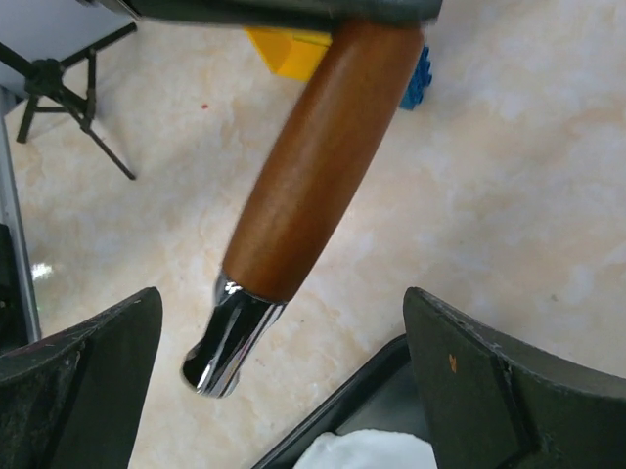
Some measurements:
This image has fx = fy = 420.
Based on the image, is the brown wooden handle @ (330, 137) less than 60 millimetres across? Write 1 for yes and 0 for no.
1
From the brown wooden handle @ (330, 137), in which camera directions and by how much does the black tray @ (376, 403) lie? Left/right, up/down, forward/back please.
Right: 46 millimetres / down: 134 millimetres / forward: 179 millimetres
